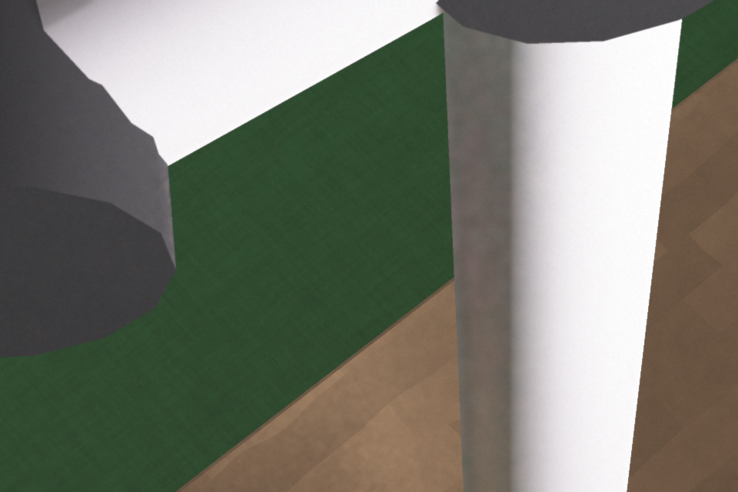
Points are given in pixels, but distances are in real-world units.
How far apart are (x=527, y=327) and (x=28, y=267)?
18.9 cm

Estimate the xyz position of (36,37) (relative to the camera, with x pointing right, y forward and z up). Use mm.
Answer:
(-59, 423, 37)

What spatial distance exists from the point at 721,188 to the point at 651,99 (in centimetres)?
63.6

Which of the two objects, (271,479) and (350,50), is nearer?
(350,50)

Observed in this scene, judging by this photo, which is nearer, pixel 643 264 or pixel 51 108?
pixel 51 108

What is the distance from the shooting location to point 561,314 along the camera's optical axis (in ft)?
1.910

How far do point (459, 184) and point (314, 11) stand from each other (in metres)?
0.135

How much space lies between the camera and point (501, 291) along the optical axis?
58.0 cm

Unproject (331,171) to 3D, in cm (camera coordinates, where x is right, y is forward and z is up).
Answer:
(-3.1, 199.0, 6.2)

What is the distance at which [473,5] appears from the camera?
44.0cm

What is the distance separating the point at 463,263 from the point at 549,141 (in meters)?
0.086

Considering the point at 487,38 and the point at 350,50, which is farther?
the point at 487,38

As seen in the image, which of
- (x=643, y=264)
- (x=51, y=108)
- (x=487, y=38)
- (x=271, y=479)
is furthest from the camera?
(x=271, y=479)

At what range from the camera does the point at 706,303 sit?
110.5 cm

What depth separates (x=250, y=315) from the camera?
1918 millimetres

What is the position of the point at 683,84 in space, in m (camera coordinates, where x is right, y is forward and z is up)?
(0.272, 2.068, 0.139)

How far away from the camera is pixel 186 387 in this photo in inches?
74.06

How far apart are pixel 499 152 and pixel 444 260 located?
1439mm

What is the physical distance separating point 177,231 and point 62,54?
1.527 metres

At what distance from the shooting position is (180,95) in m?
0.430

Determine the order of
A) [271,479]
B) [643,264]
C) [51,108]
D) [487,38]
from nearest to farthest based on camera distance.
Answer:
[51,108], [487,38], [643,264], [271,479]

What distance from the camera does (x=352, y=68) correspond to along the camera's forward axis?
204.2cm

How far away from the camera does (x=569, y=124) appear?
503 millimetres
